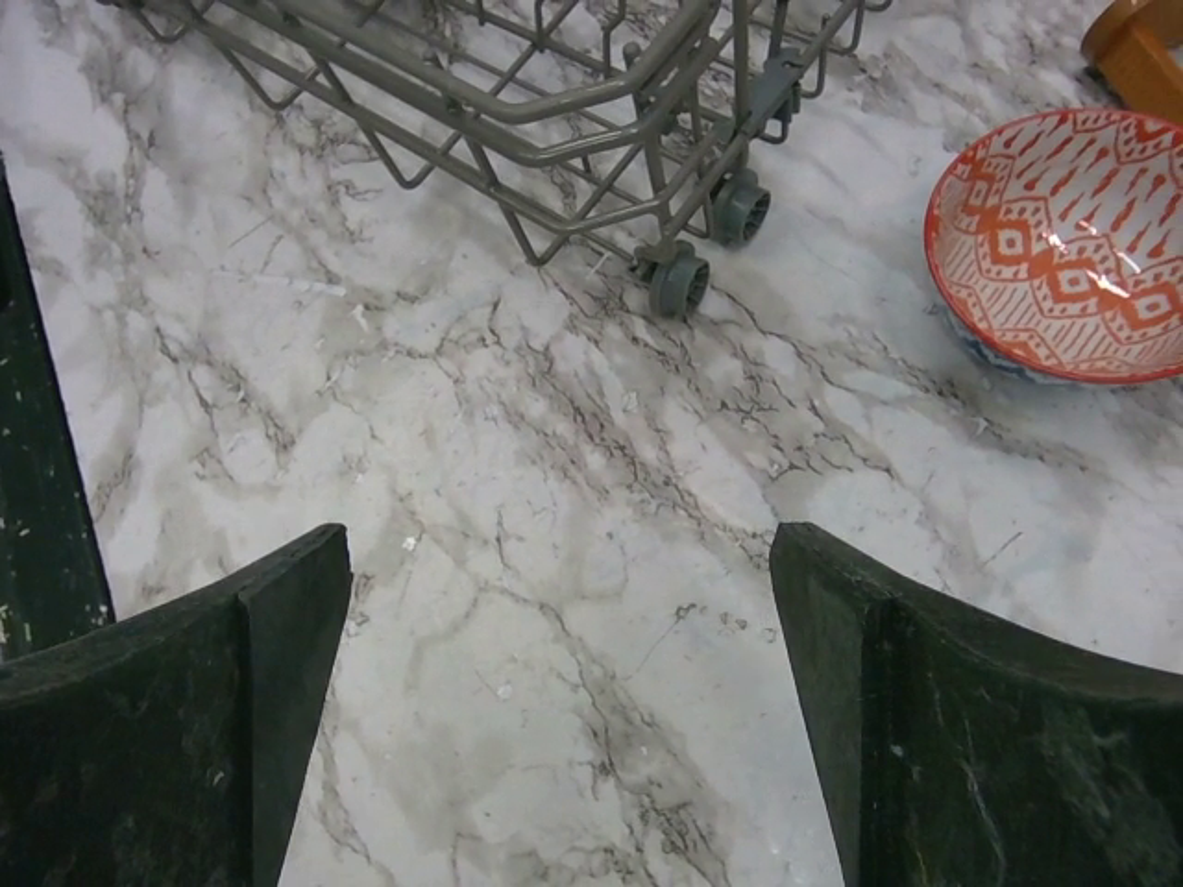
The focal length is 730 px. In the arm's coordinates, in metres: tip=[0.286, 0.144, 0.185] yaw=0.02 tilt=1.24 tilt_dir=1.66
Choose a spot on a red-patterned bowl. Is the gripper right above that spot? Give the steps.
Red-patterned bowl: at (1054, 222)
Going straight down, the gripper lands at: (647, 630)
Offset right in the picture ~ 0.186 m
Offset up in the picture ~ 0.164 m
Picture right, in the arm's axes = (cos(yaw), sin(yaw)) = (cos(0.02), sin(0.02)) = (1.000, 0.020)
Picture up, in the arm's axes = (-sin(yaw), cos(yaw)) = (-0.020, 1.000)
Move = offset right * picture right + offset up * picture up = 0.186 * (1.000, 0.020) + 0.164 * (-0.020, 1.000) = (0.183, 0.168) m
Goal = tip + move = (0.286, 0.144) + (0.183, 0.168) = (0.469, 0.312) m
Distance to move = sqrt(0.183**2 + 0.168**2) = 0.248 m
Lined up (within 0.02 m)? 0.248 >= 0.02, so no
